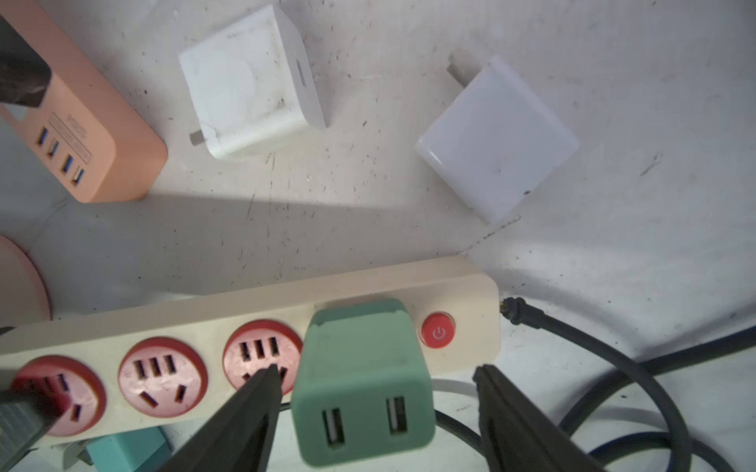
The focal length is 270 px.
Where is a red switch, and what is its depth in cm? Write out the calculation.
Pixel: (437, 331)
Edges: (437, 312), (437, 348)
Size in the image = 348 - 312 = 36 px
True size: about 1.5 cm
Distance = focal length * true size / size in the image = 270 * 1.5 / 36 = 11.2 cm
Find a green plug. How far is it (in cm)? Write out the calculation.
Pixel: (363, 413)
Edges: (292, 394), (427, 368)
Size in the image = sqrt((427 - 292)^2 + (394 - 368)^2) = 137 px
True size: about 4.0 cm
Distance = focal length * true size / size in the image = 270 * 4.0 / 137 = 7.9 cm
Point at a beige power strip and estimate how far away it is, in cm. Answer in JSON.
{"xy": [439, 286], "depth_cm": 11.6}
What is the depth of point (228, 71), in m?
0.13
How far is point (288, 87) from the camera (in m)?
0.12
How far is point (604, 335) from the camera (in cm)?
14.5
